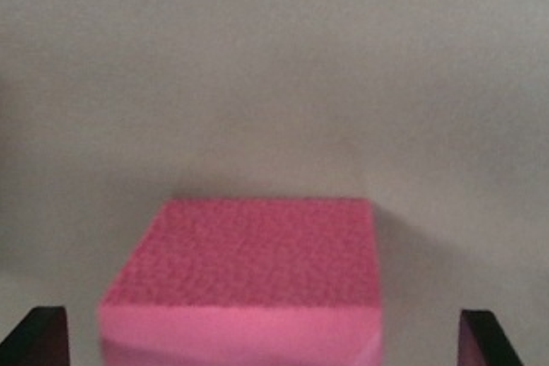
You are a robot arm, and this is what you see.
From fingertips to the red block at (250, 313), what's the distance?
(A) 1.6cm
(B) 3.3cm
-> B
